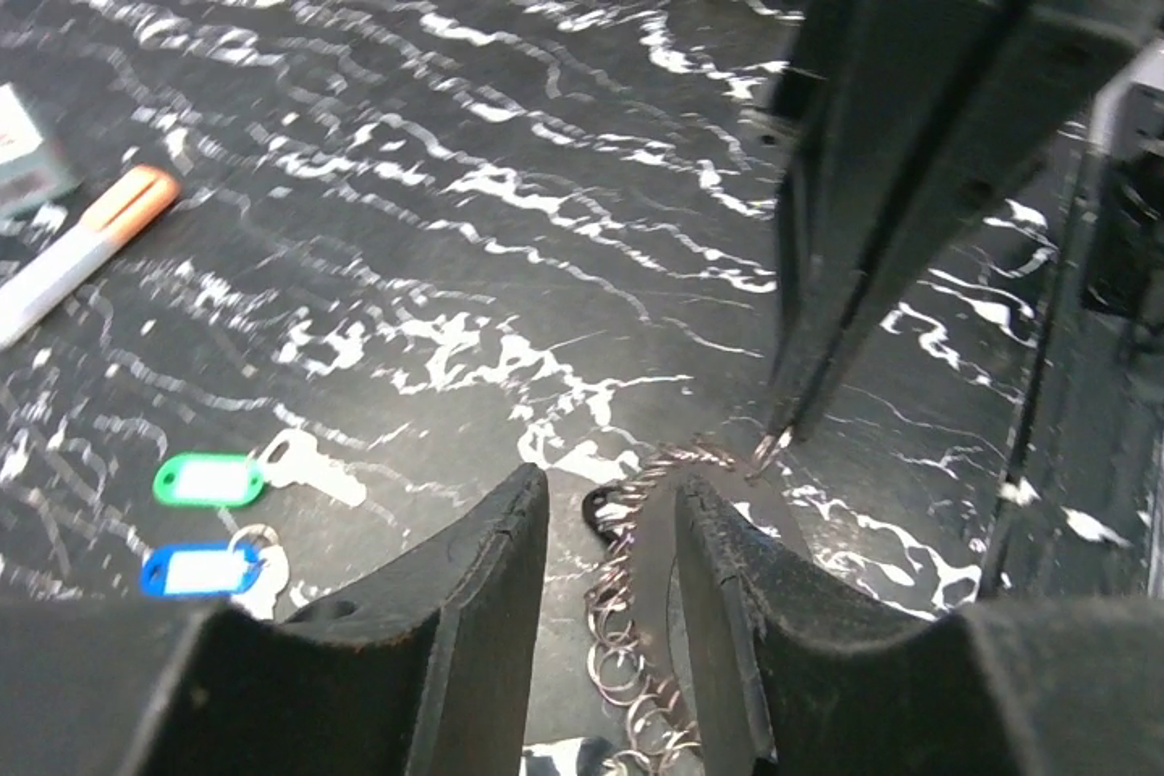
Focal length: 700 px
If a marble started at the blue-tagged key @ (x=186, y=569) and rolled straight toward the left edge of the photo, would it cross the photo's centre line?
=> no
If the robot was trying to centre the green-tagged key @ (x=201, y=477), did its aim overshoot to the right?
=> yes
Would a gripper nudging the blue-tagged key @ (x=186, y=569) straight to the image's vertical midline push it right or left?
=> right
